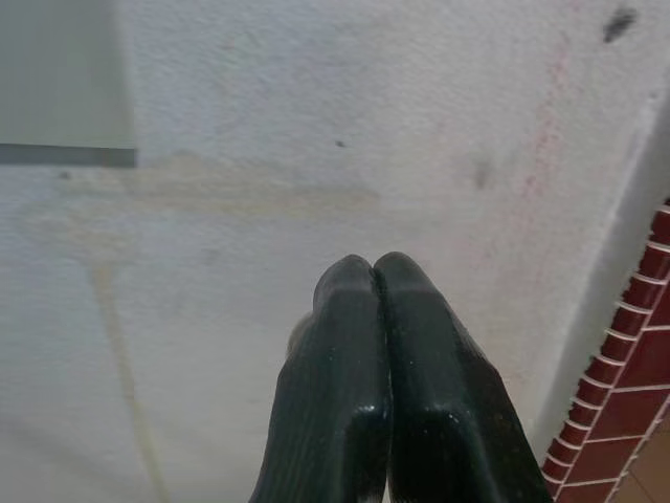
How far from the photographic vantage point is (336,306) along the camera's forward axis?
71 millimetres

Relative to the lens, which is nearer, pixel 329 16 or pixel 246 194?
pixel 329 16

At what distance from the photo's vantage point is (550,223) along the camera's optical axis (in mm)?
258

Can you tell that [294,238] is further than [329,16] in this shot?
Yes

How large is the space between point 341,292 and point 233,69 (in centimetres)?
16.3

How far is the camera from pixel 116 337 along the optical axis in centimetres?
26.7

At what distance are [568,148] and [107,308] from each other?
28.3 cm

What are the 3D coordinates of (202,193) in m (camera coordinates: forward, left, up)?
(0.228, 0.070, 0.028)

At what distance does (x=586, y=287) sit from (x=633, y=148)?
93 millimetres

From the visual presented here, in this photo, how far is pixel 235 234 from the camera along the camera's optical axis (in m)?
0.24

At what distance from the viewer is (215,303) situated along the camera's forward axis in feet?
0.86

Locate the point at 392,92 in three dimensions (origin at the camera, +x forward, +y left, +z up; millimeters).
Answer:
(212, -29, 76)

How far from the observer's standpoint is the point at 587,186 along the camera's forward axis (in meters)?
0.25

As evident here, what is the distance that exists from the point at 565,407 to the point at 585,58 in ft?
0.80

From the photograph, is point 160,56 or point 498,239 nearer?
point 160,56

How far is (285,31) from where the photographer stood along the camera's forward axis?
0.640 feet

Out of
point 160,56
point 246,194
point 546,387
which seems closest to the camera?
point 160,56

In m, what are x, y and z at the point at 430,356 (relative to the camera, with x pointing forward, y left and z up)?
(0.063, -0.014, -0.016)

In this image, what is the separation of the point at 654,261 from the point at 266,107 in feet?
0.79

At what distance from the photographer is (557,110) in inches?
8.87

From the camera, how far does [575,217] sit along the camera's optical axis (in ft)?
0.84

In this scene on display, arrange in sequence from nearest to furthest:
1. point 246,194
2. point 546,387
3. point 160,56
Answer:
point 160,56 → point 246,194 → point 546,387

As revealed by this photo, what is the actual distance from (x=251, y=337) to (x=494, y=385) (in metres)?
0.23
